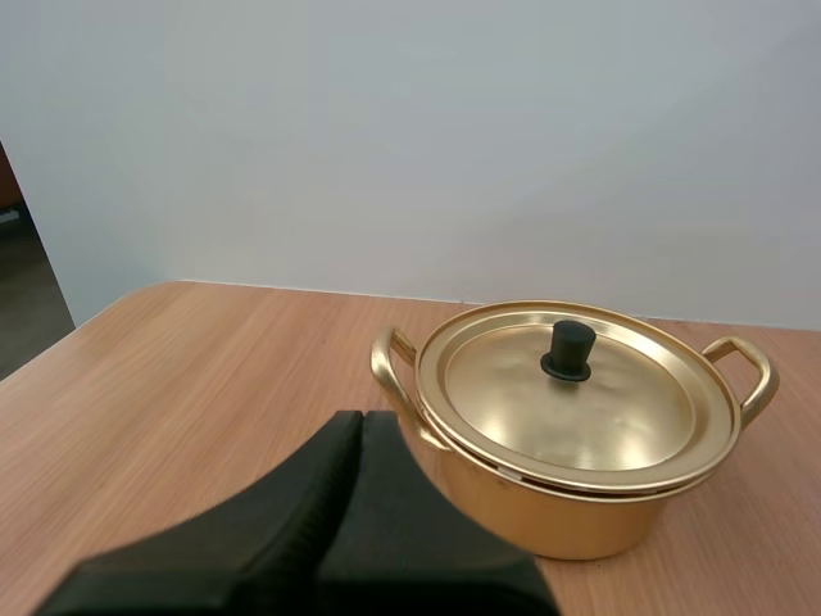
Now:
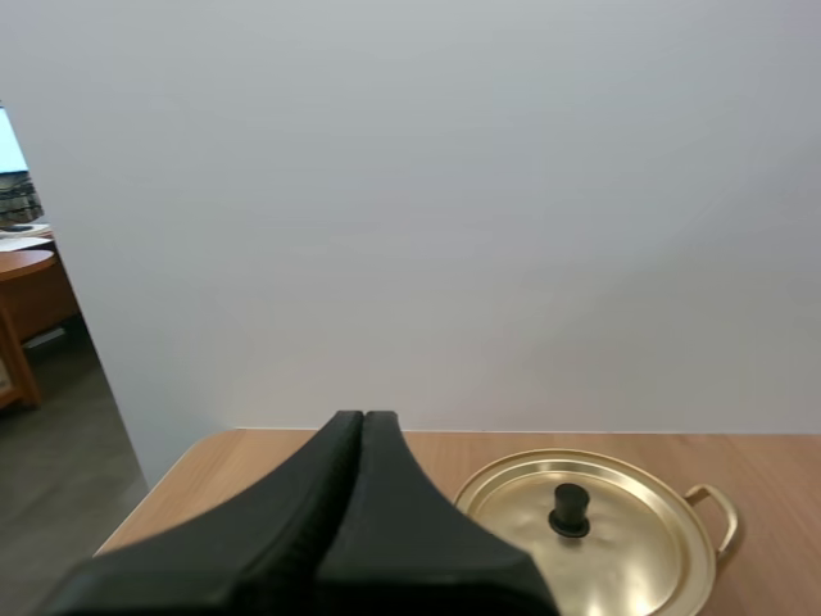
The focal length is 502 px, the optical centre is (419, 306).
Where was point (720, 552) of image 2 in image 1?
[745, 406]
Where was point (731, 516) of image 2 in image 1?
[765, 368]
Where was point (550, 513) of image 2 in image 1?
[544, 356]
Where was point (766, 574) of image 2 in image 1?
[769, 452]
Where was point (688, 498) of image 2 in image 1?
[707, 354]
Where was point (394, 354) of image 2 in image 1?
[369, 201]
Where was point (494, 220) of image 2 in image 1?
[504, 34]
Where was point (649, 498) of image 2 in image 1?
[660, 355]
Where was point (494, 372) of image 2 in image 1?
[482, 232]
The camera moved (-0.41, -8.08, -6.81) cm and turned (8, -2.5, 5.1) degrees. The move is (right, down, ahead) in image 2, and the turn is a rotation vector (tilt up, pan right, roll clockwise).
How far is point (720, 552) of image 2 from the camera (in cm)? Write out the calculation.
Match in image 1: (745, 406)
Lens distortion: small
Without the rotation = (745, 406) rotated by (-8, 2.5, -5.1) degrees = (801, 453)
Shift in y = 453 − 552 = -99 px
Pixels from centre = 453 − 306 = 147 px
Depth = (focal length × move down − pixels from centre × move ahead) ÷ shift = (502 × (-8.08) − 147 × (-6.81)) ÷ (-99) = (-4056.16 − (-1001.07)) ÷ (-99) = -3055.09 ÷ (-99) = 30.9 cm
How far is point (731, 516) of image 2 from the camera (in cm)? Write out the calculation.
Match in image 1: (765, 368)
Lens distortion: small
Without the rotation = (765, 368) rotated by (-8, 2.5, -5.1) degrees = (815, 410)
Shift in y = 410 − 516 = -106 px
Pixels from centre = 410 − 306 = 104 px
Depth = (focal length × move down − pixels from centre × move ahead) ÷ shift = (502 × (-8.08) − 104 × (-6.81)) ÷ (-106) = (-4056.16 − (-708.24)) ÷ (-106) = -3347.92 ÷ (-106) = 31.6 cm
